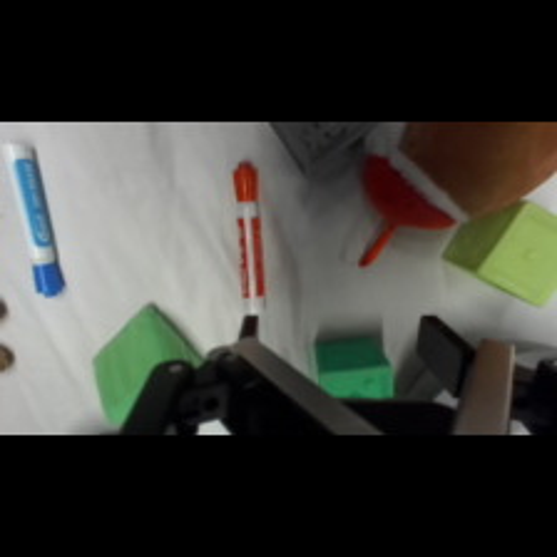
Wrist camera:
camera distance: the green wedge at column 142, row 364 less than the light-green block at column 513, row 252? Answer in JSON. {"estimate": false}
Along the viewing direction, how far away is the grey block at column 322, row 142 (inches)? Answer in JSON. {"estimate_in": 8}
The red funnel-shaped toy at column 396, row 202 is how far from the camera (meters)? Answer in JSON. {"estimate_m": 0.21}
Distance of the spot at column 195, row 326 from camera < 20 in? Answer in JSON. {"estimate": true}
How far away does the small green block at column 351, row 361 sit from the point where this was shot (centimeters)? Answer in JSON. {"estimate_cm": 23}
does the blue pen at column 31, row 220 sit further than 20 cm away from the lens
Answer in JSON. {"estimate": true}
